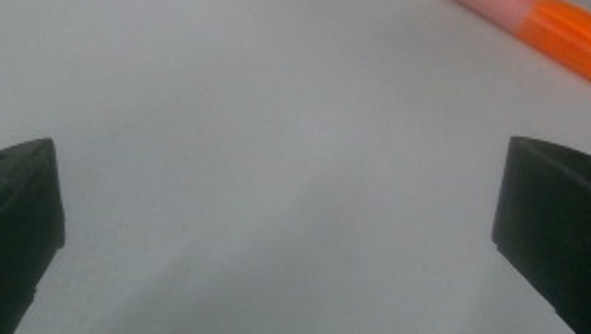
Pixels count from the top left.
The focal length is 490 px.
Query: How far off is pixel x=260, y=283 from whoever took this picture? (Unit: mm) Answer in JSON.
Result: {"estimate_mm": 140}
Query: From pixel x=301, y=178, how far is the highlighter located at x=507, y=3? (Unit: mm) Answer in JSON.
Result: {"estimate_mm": 133}
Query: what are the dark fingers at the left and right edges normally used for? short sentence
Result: They're used to grasp and hold objects.
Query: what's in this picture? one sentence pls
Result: A plain grey surface with a dark gripper finger at each side and part of a slim orange and pinkish object in the top right corner.
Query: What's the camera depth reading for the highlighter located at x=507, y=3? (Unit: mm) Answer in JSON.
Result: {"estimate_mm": 223}
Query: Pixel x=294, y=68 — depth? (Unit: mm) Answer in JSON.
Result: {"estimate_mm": 194}
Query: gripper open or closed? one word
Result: Open
